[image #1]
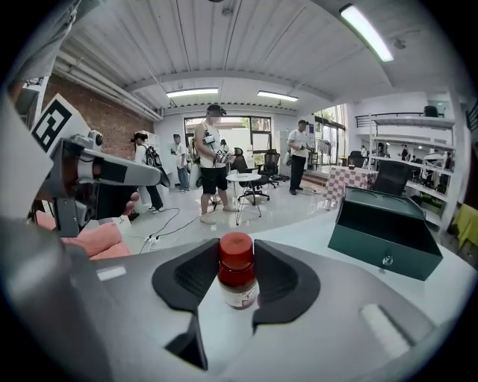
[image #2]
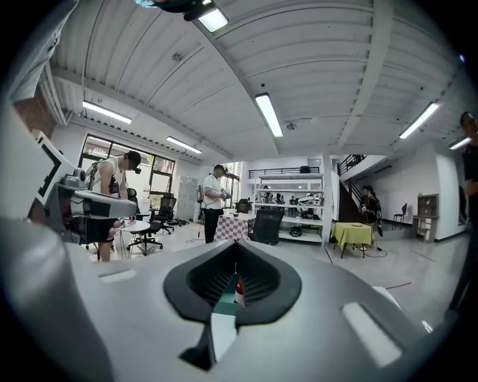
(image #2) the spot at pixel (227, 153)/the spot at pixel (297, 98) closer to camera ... The spot at pixel (297, 98).
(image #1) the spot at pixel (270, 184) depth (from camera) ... 3.61 m.
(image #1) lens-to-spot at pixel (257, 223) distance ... 1.65 m.
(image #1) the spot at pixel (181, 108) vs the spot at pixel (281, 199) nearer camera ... The spot at pixel (281, 199).
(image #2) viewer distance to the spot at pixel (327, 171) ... 2.82 m.
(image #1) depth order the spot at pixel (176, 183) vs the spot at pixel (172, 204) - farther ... The spot at pixel (176, 183).
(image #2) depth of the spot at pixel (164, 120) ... 2.19 m.
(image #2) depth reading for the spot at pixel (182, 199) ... 4.41 m.
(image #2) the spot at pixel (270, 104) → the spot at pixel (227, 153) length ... 3.06 m.
